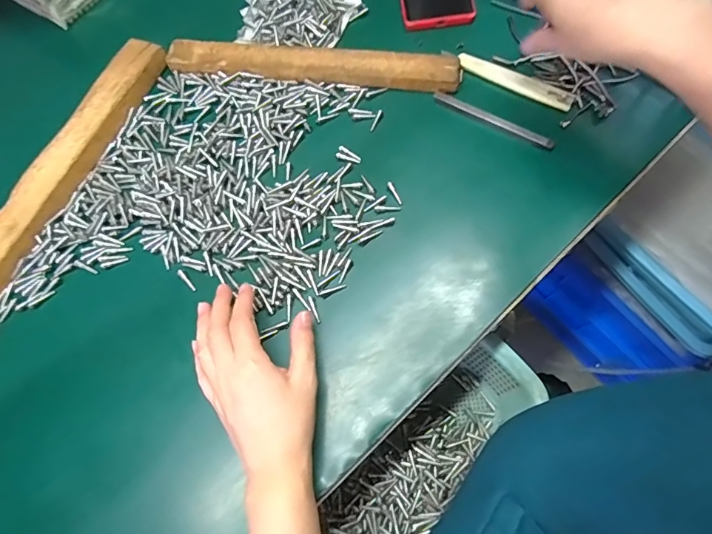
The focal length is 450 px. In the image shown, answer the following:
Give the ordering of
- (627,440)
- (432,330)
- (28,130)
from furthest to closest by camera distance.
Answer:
(28,130) → (432,330) → (627,440)

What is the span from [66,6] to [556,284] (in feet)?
3.042

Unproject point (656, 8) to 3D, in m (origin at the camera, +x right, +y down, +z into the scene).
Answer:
(0.196, -0.168, 0.295)

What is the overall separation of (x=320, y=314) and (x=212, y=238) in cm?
12.6

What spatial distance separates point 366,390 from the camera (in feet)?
1.214

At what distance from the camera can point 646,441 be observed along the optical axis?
20.8 cm

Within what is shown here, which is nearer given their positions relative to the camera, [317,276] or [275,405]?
[275,405]

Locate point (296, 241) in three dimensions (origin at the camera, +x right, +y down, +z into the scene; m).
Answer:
(-0.054, -0.023, 0.414)

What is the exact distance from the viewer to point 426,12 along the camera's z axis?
27.18 inches

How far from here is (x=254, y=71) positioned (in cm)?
47.3

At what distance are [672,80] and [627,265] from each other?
0.507 metres

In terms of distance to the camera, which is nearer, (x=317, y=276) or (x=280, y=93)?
(x=317, y=276)

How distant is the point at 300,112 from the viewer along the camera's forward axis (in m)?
0.459

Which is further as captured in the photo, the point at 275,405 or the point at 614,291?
the point at 614,291

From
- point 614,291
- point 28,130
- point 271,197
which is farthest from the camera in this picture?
point 614,291

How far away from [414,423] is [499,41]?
16.66 inches

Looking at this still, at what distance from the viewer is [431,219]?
0.416 meters

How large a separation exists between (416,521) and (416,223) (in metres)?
0.284

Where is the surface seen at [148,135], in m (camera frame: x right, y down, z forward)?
(-0.212, -0.134, 0.464)

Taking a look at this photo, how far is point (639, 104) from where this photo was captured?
0.472 metres

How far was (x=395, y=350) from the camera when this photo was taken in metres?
0.379

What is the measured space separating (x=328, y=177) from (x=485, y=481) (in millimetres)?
291

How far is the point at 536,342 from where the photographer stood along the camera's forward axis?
1103 millimetres
